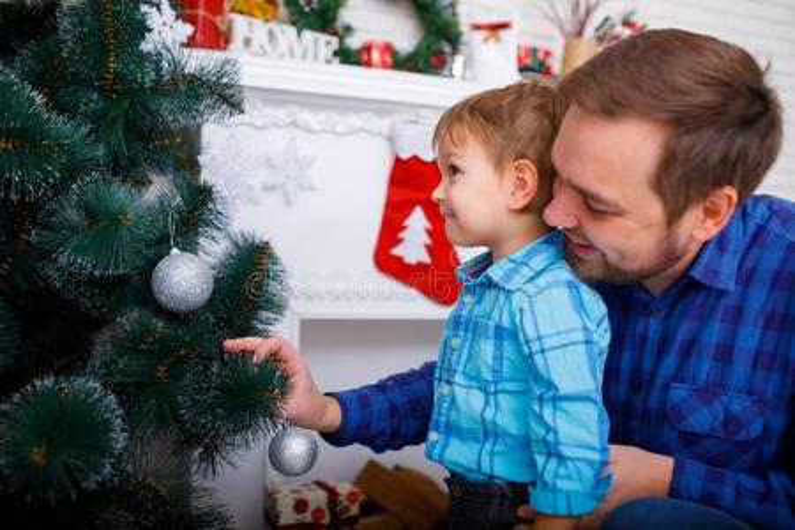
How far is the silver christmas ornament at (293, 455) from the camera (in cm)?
118.1
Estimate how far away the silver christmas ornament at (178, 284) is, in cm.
103.0
